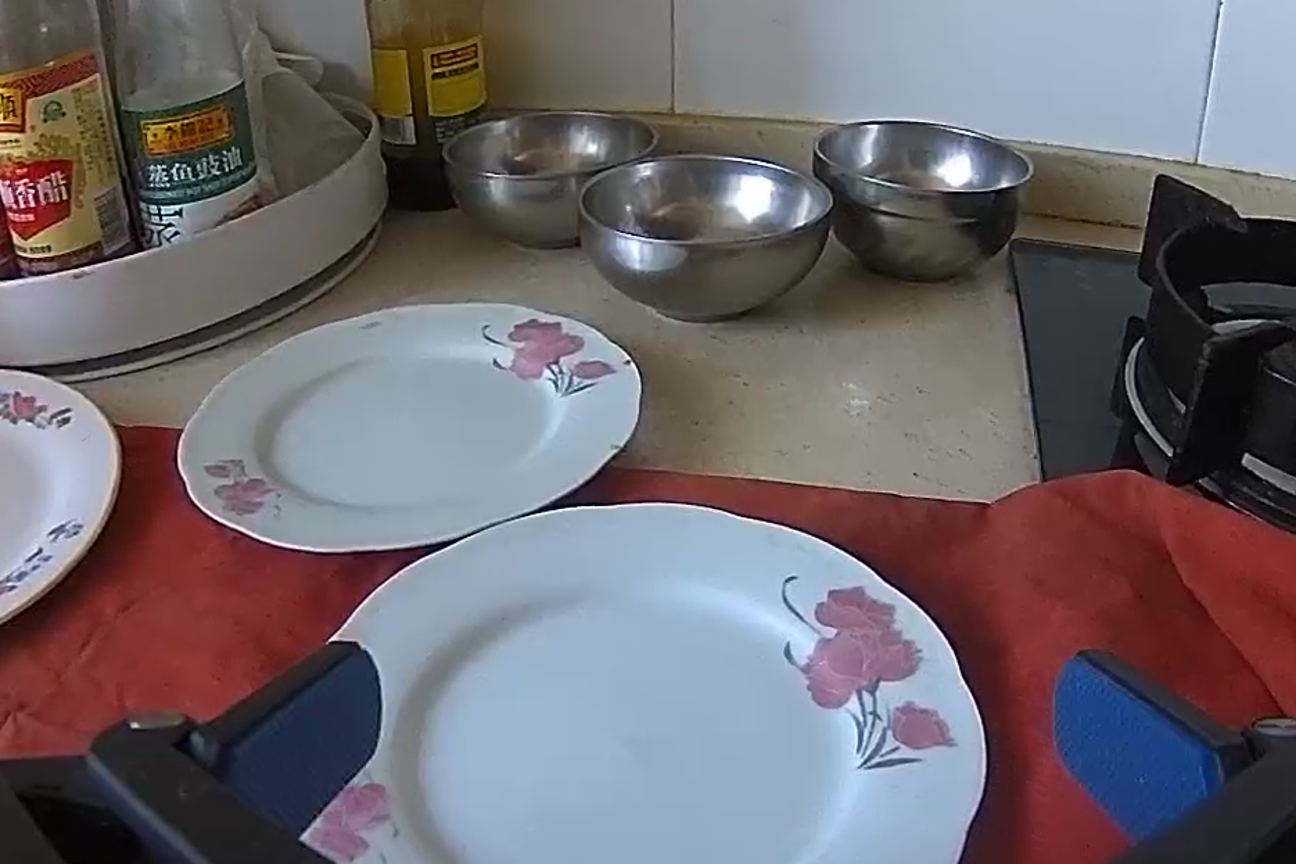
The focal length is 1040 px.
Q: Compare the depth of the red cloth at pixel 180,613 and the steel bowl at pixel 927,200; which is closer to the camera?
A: the red cloth
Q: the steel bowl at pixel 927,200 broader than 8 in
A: nope
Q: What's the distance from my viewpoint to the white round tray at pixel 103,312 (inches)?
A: 16.2 in
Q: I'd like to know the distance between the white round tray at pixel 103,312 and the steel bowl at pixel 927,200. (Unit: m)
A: 0.384 m
